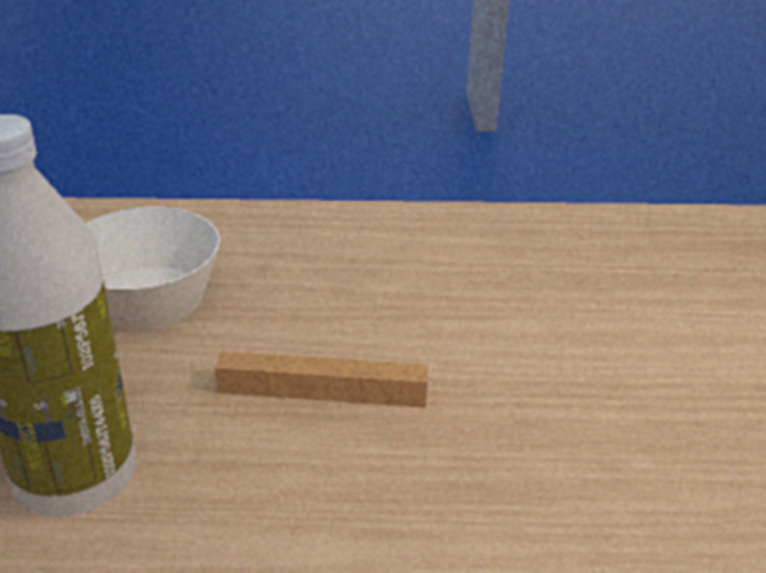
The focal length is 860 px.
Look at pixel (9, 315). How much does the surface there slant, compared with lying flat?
around 90 degrees
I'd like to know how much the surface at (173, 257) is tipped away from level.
around 69 degrees
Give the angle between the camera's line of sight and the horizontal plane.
around 34 degrees
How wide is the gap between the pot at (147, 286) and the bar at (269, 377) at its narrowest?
around 56 mm
